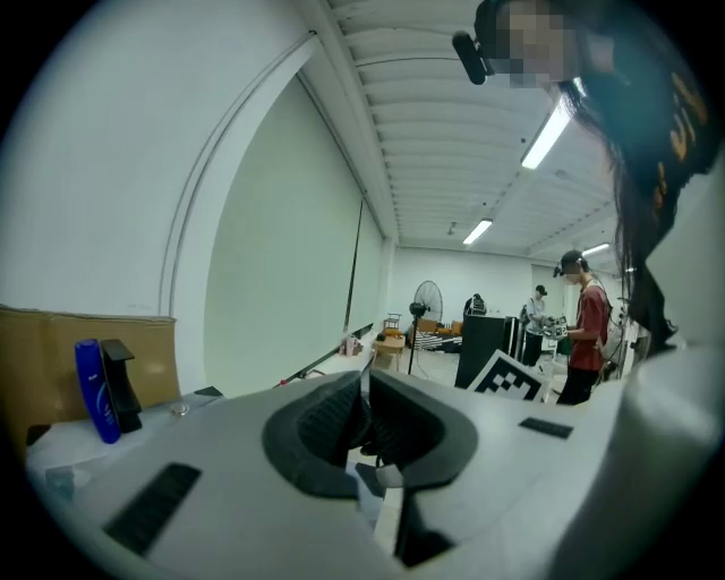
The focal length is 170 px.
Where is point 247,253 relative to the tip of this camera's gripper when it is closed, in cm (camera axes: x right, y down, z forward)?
(-55.5, -21.7, 59.9)

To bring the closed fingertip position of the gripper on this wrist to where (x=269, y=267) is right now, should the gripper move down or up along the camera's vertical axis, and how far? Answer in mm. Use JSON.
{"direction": "up", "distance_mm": 163}

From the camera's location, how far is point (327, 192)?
1369mm

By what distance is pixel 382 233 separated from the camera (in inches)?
148.51

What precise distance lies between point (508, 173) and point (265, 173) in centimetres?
271.5

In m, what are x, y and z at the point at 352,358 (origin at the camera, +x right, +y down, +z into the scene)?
(-0.129, 0.855, 1.972)

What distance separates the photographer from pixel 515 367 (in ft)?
0.404

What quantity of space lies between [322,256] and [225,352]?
1.009m

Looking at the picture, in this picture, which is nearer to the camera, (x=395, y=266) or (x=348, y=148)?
(x=348, y=148)

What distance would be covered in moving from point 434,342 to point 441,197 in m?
3.045

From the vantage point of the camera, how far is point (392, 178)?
2276 mm

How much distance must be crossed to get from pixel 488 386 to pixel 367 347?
2.516m

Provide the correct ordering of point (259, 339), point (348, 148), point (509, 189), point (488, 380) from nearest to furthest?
point (488, 380), point (259, 339), point (348, 148), point (509, 189)

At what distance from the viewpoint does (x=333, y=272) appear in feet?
5.467

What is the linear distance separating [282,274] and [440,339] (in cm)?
375.3

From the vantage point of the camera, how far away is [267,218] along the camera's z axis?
80.2 cm

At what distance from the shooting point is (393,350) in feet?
8.553

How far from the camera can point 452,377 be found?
2485 mm

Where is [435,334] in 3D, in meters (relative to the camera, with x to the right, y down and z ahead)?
(1.665, 1.089, 3.712)

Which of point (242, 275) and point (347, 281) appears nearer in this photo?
point (242, 275)

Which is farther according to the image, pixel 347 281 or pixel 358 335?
pixel 358 335

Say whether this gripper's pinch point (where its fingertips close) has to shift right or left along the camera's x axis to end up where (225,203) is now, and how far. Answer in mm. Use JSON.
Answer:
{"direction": "left", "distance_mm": 577}

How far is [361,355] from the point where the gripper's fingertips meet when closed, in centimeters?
217.7

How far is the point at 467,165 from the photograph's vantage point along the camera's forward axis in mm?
1718

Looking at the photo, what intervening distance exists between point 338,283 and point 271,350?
1.013 m

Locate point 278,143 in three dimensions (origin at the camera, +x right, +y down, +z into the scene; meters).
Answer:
(-0.480, -0.815, 0.732)

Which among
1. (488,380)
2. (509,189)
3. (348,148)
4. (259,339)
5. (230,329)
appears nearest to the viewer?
(488,380)
